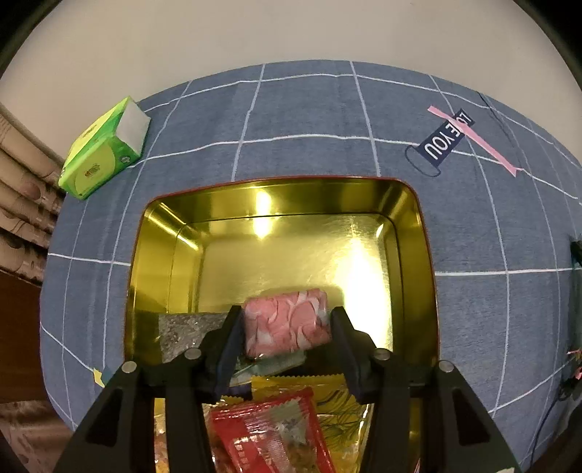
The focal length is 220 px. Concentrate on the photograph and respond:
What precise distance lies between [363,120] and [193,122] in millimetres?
195

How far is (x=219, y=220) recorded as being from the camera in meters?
0.171

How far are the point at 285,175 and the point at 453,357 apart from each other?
19.9 cm

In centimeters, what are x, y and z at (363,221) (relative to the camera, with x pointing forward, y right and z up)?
(15.6, 5.7, 2.2)

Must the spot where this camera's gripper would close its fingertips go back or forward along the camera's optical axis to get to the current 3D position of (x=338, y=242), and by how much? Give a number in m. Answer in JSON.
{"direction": "forward", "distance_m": 0.024}

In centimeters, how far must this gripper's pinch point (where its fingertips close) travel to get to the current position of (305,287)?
2.5

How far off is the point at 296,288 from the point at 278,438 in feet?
0.316

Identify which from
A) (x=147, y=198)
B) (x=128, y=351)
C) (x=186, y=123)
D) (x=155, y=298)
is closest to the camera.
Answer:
(x=128, y=351)

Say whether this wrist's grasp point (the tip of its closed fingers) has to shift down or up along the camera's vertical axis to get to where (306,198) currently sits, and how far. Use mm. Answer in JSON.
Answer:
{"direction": "up", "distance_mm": 68}

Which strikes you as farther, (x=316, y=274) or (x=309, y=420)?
(x=316, y=274)

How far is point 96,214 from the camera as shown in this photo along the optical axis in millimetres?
210

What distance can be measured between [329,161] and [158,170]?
0.180 metres

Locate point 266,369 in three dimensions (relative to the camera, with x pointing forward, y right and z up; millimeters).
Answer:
(122, -12, -72)

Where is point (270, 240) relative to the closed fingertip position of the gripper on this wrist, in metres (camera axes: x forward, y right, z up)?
(0.032, -0.012, 0.042)

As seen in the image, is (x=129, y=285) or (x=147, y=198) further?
(x=147, y=198)

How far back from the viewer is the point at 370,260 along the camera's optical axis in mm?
148

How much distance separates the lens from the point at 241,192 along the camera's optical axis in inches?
5.23

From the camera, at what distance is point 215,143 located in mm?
202

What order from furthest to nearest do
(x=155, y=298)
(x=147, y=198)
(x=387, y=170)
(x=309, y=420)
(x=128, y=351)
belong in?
(x=147, y=198) → (x=387, y=170) → (x=155, y=298) → (x=128, y=351) → (x=309, y=420)

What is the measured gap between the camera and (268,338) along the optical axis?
0.108 metres

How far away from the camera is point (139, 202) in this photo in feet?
0.645

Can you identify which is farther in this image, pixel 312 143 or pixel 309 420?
pixel 312 143

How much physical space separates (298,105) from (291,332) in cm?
22.1

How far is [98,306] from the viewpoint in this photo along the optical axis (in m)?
0.170

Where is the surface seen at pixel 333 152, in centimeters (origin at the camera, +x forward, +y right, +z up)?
(17.9, 4.0, 8.6)

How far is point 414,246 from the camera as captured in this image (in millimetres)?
115

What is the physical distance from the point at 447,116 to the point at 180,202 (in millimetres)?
298
